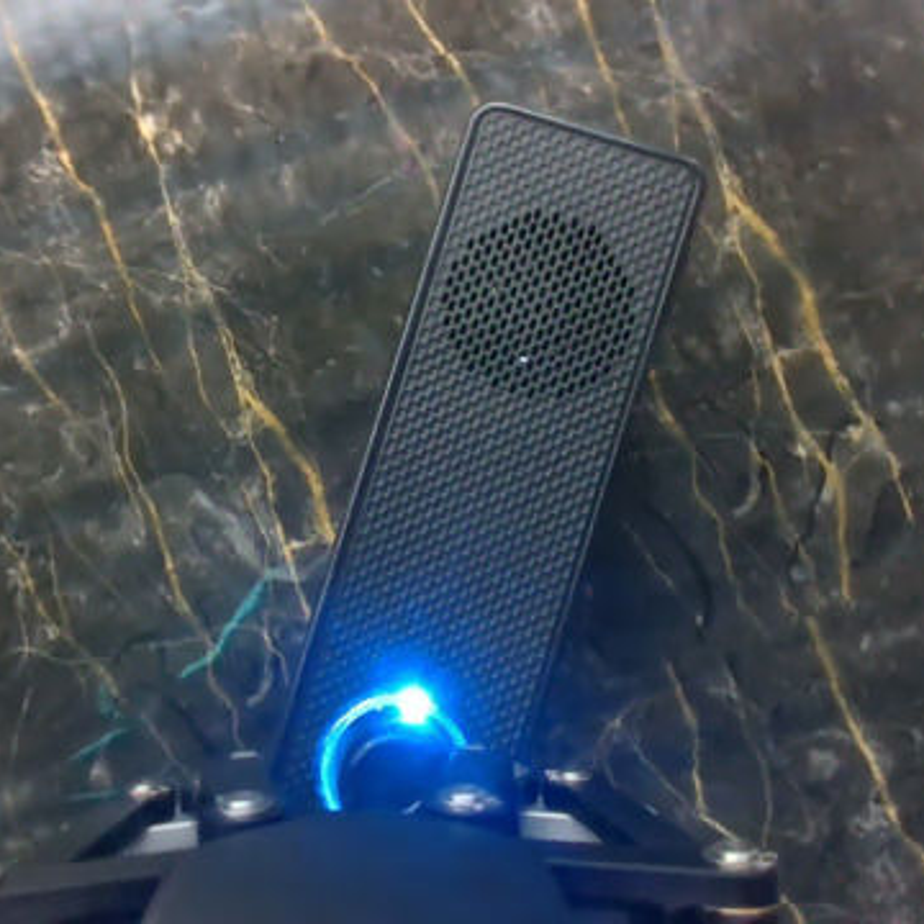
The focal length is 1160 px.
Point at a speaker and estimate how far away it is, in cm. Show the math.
Location: (568, 209)
Endpoints: (399, 758), (593, 132)
Span in the image = √((593 - 399)² + (758 - 132)²) = 655 px
Actual span ≈ 15.1 cm
Depth = focal length × actual span / span in the image = 1160 × 15.1 / 655 = 26.7 cm
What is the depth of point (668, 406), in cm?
32.2
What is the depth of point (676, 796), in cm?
32.3
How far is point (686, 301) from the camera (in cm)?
32.2
